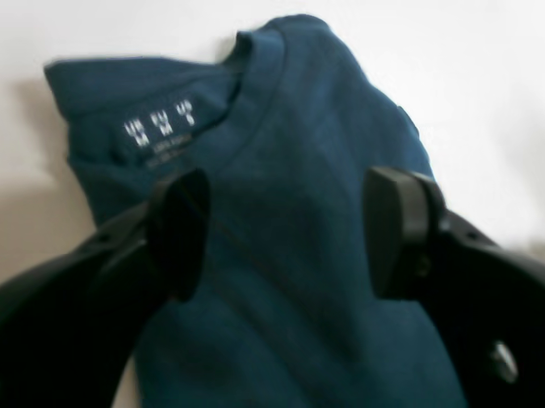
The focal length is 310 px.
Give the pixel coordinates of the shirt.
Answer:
[294,170]

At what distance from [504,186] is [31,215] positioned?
280 mm

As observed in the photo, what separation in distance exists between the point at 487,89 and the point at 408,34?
6.6cm

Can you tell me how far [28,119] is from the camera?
7.41 inches

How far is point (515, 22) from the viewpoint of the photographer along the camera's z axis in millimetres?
219

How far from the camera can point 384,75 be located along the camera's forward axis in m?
0.20

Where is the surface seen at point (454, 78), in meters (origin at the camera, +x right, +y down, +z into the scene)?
(0.124, -0.086, 0.202)

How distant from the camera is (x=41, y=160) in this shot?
0.18 m

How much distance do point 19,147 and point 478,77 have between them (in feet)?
0.95

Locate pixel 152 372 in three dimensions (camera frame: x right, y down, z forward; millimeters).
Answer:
(-54, 77, 144)

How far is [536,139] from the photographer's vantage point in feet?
0.64

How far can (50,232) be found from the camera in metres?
0.17

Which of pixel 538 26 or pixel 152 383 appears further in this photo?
pixel 538 26

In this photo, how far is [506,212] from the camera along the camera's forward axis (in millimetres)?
184

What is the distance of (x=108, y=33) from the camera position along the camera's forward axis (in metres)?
0.20

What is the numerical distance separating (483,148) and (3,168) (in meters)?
0.29

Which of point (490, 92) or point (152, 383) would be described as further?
point (490, 92)
